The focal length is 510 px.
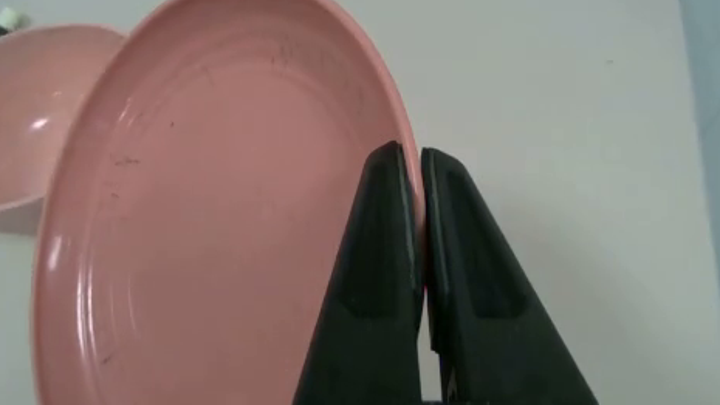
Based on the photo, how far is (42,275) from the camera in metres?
0.201

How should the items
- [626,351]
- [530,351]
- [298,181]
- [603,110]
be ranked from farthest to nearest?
[603,110] → [626,351] → [298,181] → [530,351]

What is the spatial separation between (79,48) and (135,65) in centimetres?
18.7

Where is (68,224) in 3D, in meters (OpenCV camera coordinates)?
(-0.116, 0.009, 0.207)

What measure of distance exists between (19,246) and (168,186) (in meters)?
0.207

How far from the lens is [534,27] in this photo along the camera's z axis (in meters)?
0.438

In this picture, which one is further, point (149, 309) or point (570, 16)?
point (570, 16)

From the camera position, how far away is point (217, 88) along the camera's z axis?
0.606ft

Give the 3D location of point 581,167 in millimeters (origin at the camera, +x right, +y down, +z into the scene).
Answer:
(158, -25, 359)

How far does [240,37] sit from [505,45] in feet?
1.025

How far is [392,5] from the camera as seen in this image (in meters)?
0.462

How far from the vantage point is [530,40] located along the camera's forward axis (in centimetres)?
43.0

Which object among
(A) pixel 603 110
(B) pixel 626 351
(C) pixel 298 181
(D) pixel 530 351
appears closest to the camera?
(D) pixel 530 351

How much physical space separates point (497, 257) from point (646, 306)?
0.259m

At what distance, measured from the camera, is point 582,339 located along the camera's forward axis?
11.58 inches

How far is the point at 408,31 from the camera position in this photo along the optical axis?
1.449 feet

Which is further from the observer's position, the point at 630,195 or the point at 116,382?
the point at 630,195

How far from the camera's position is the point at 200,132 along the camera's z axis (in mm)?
190

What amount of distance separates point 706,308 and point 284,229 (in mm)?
273

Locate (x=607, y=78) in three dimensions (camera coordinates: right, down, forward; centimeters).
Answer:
(20.0, -10.1, 40.2)

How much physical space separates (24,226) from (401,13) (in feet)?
1.103

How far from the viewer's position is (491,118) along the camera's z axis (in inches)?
15.27

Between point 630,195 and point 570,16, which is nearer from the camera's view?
point 630,195
